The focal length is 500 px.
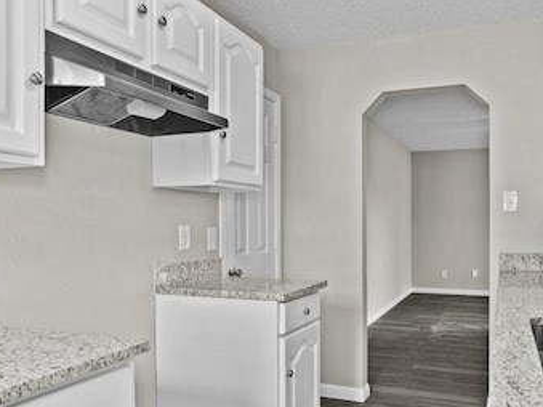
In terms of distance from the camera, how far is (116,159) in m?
2.12

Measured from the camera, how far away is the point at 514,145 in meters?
2.80

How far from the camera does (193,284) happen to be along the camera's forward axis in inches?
94.0

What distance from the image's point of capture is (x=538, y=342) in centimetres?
142

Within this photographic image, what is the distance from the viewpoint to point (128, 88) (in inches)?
59.7

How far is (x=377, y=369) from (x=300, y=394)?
1.77 meters

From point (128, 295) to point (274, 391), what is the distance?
0.72 metres

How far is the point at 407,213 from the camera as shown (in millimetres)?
7464

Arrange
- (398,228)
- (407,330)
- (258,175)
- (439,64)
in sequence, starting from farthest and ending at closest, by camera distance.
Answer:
(398,228), (407,330), (439,64), (258,175)

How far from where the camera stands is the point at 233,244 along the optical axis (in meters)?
2.88

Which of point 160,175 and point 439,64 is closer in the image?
point 160,175

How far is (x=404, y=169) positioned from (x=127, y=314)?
19.2 feet

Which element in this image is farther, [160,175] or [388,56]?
[388,56]

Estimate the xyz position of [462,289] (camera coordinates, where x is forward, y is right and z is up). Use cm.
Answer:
(728, 293, -131)

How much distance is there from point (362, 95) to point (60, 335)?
2422 millimetres

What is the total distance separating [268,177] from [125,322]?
151 cm

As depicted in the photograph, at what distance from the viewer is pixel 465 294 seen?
719cm

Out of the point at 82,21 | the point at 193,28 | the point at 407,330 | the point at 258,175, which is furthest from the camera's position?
the point at 407,330

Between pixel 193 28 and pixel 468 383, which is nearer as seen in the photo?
pixel 193 28

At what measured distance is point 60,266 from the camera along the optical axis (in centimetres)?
186

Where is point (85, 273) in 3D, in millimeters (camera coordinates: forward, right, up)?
(1963, -676, -263)

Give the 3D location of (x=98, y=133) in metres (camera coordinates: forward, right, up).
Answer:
(2.04, -0.65, 0.26)

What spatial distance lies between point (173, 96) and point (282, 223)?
1.84 m
